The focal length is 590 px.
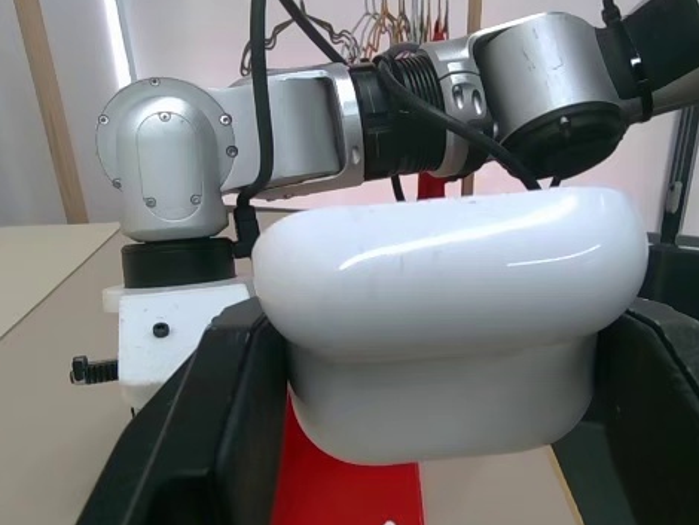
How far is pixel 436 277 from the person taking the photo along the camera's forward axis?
0.244 feet

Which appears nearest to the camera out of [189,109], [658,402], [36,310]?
[658,402]

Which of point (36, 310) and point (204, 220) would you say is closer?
point (204, 220)

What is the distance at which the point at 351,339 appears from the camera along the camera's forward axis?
0.253 ft

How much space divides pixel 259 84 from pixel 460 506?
216 millimetres

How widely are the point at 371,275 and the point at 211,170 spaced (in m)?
0.200

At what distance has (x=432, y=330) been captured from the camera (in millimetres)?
77

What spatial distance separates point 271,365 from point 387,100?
0.730 feet

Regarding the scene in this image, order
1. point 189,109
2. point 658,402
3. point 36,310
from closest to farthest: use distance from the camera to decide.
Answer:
point 658,402 → point 189,109 → point 36,310

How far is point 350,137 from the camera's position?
282mm

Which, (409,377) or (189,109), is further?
(189,109)

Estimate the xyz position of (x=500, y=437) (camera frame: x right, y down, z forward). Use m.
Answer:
(0.025, 0.029, 0.093)

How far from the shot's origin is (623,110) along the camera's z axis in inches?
11.00

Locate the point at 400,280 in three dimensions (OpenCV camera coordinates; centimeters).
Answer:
(0.7, 0.2, 7.4)

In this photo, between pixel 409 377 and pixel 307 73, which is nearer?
pixel 409 377

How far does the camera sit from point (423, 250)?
0.075 m

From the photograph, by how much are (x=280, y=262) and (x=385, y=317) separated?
0.016 meters

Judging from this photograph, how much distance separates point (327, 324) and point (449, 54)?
245 millimetres

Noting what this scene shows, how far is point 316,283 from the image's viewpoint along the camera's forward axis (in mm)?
75

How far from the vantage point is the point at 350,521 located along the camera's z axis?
27.3 centimetres

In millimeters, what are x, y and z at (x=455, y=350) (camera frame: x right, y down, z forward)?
(15, 12, 81)

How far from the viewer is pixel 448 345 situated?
0.080 meters

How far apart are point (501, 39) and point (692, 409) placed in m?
0.252
